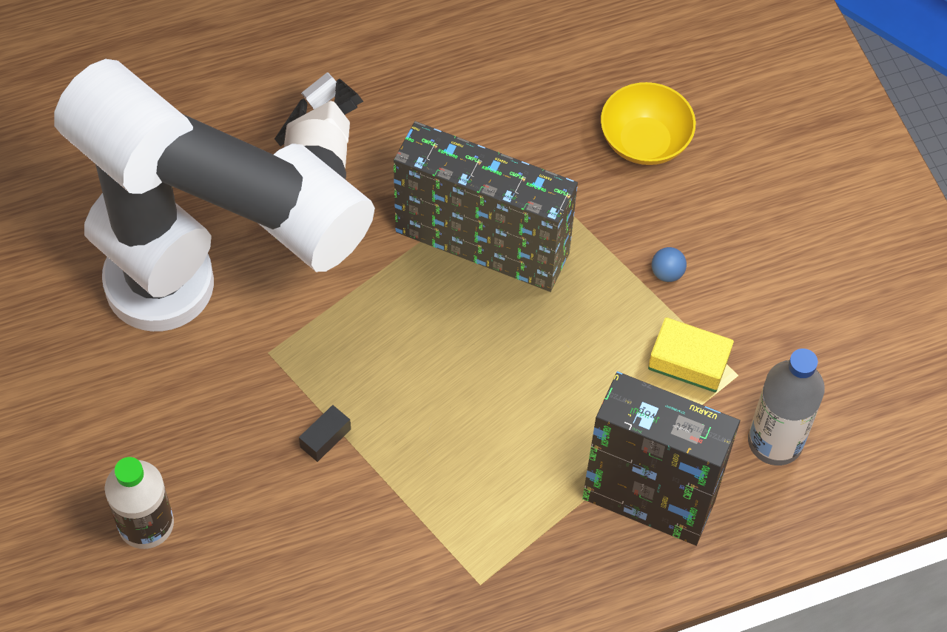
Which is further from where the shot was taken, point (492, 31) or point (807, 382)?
point (492, 31)

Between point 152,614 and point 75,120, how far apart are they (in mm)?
560

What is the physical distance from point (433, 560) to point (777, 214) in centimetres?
63.3

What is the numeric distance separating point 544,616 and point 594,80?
73.9 cm

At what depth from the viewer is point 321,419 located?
232.6 centimetres

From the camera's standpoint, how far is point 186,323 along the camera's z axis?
2410 millimetres

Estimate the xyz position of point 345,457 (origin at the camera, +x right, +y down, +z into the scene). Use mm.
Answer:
(-150, 166, 2335)

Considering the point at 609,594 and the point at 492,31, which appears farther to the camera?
the point at 492,31

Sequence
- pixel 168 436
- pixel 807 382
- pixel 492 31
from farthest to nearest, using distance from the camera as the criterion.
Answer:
pixel 492 31
pixel 168 436
pixel 807 382

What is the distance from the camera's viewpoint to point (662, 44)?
262.8 cm

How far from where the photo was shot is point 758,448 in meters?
2.326

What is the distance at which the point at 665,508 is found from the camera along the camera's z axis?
2239 millimetres

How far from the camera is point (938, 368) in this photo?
2405mm

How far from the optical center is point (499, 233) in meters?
2.377

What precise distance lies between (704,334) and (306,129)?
0.529 metres

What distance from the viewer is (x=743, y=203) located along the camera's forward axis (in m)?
2.512

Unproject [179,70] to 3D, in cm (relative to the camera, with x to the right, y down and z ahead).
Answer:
(-38.2, -31.8, 259.4)
